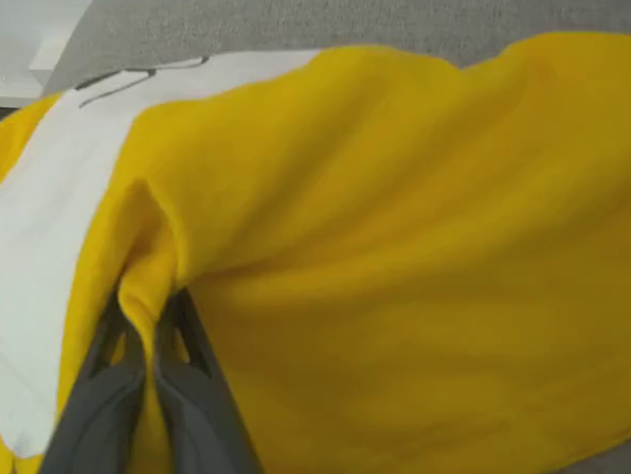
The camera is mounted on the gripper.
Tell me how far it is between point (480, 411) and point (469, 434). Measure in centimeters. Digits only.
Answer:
0.7
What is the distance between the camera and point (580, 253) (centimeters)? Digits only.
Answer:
15.8
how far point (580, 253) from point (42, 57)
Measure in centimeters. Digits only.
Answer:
64.6
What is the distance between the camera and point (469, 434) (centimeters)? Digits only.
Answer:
15.6
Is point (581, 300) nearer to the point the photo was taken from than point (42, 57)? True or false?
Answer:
true
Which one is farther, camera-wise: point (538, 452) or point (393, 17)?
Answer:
point (393, 17)
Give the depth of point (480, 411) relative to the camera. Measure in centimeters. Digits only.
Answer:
15.5
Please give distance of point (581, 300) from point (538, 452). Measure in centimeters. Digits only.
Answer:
4.2
